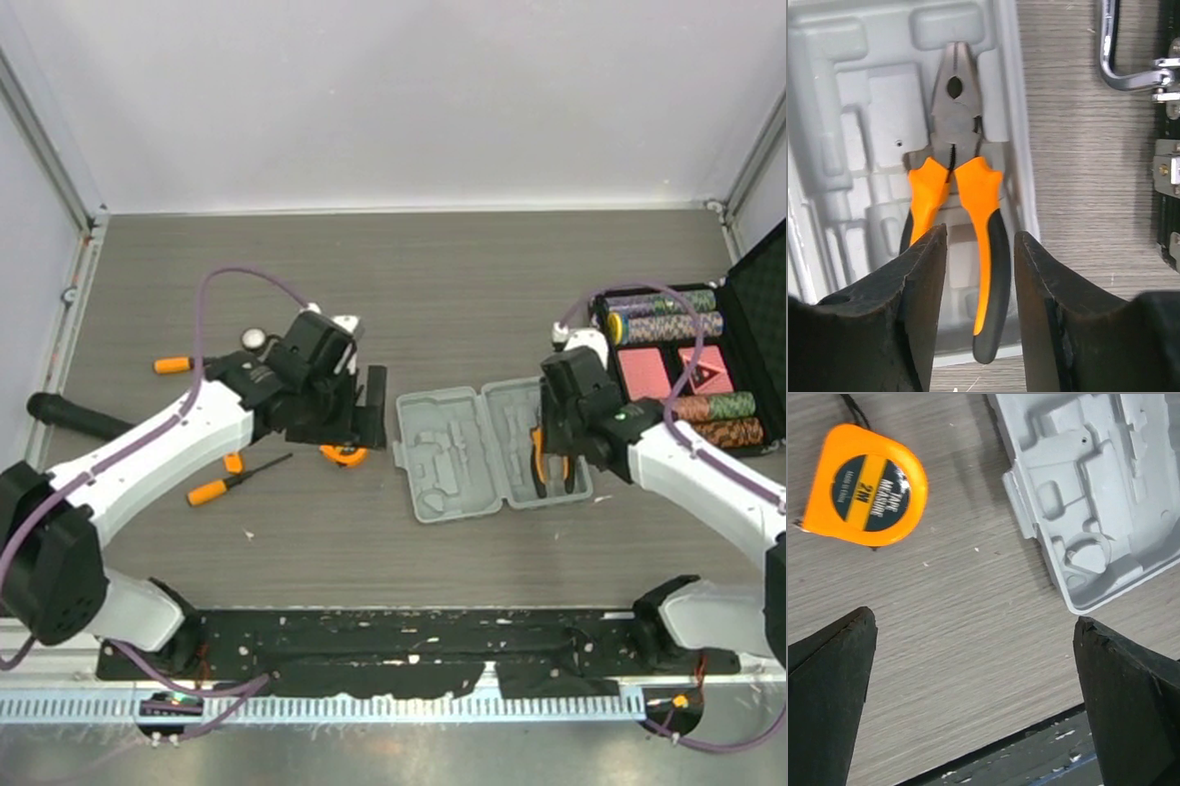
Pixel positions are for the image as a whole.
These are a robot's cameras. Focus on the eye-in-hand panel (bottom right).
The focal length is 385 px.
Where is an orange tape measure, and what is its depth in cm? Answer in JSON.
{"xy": [865, 486], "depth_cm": 19.8}
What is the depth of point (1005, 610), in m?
0.279
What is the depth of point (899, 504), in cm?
20.7
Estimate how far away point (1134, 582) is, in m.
0.275
